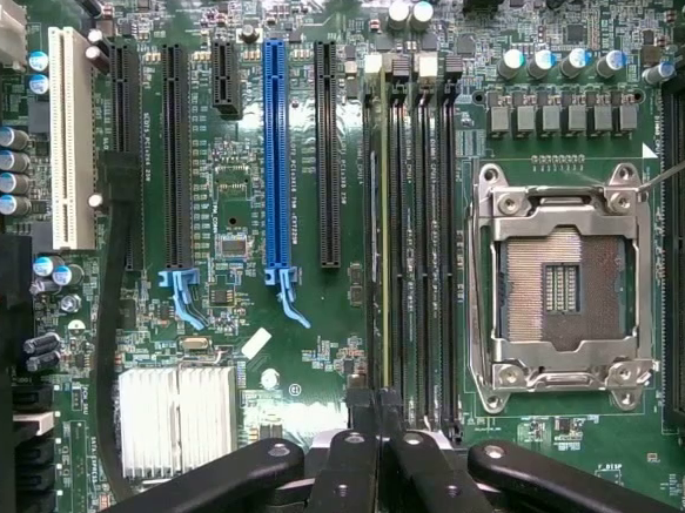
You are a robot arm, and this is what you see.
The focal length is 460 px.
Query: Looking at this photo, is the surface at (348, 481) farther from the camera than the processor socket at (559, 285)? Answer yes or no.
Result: no
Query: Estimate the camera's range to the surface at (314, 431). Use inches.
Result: Close to 7.6 in.
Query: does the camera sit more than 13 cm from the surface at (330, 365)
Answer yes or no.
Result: yes
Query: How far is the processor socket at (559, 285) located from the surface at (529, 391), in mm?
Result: I get 46 mm.
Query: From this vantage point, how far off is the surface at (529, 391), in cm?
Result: I'd estimate 19.0 cm.
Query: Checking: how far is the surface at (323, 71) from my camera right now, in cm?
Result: That's 18.8 cm.
